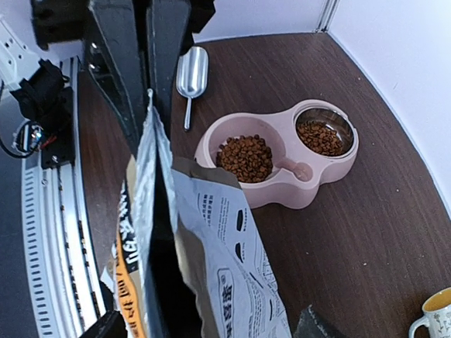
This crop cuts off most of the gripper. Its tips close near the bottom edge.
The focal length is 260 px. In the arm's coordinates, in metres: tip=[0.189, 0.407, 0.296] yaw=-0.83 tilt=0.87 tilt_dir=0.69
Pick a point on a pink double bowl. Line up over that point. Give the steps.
Pink double bowl: pixel (300, 170)
Going straight down, the gripper lands at: (200, 309)
Offset right in the image ~ 0.159 m
Offset up in the image ~ 0.201 m
Image right, in the arm's axes = (cos(yaw), sin(yaw)) = (cos(-0.83), sin(-0.83)) = (0.675, -0.738)
Image up, in the arm's axes = (-sin(yaw), cos(yaw)) = (0.738, 0.675)
Move = offset right * image right + offset up * image up = 0.159 * (0.675, -0.738) + 0.201 * (0.738, 0.675) = (0.256, 0.018) m
Goal = tip + move = (0.189, 0.407) + (0.256, 0.018) = (0.445, 0.425) m
Length of the move = sqrt(0.256**2 + 0.018**2) = 0.257 m
Already lined up (within 0.02 m)? 0.257 >= 0.02, so no
